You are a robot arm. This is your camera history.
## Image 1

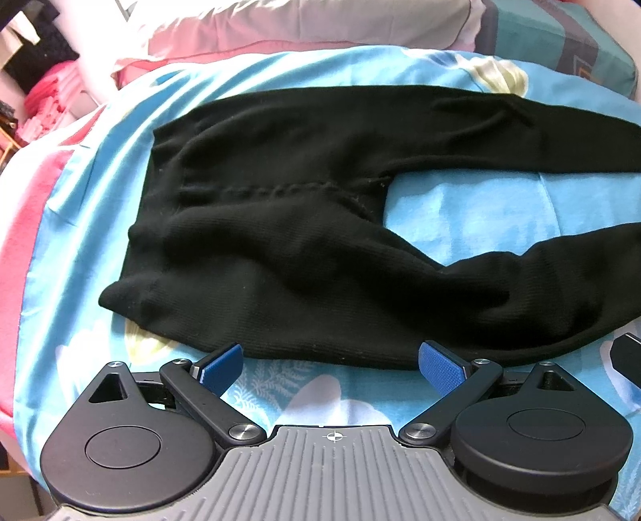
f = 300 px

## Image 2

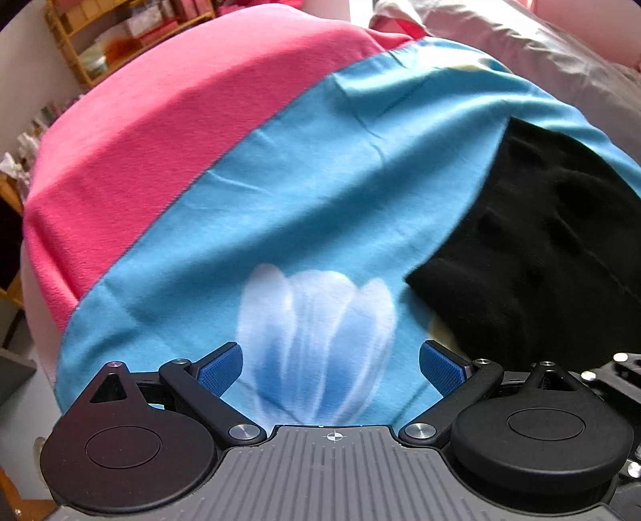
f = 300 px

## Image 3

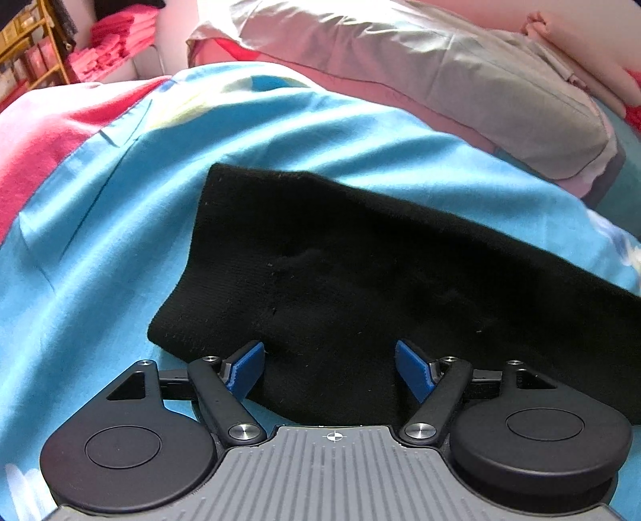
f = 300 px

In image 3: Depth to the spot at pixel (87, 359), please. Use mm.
146
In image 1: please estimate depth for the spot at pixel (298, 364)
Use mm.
230
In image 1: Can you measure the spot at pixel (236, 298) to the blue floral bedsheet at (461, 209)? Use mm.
225
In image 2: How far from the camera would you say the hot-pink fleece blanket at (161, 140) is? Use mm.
213
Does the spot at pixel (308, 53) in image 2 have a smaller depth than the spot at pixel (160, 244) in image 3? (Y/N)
N
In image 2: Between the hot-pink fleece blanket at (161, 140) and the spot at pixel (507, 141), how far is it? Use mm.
340
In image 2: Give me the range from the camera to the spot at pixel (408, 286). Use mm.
210
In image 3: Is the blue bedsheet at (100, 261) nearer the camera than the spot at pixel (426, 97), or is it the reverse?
blue bedsheet at (100, 261)
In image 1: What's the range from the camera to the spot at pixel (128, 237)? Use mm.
278
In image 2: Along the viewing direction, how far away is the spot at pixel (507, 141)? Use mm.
255
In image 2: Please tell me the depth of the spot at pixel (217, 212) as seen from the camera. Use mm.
219
